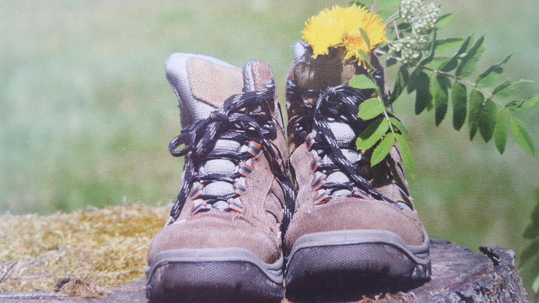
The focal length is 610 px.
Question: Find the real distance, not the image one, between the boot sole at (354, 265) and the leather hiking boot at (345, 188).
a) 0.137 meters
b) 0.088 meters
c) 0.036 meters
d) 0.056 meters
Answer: b

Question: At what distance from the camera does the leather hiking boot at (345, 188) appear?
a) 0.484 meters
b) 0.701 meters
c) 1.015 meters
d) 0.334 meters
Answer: a

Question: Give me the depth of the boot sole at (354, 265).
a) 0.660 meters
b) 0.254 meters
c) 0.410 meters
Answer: c

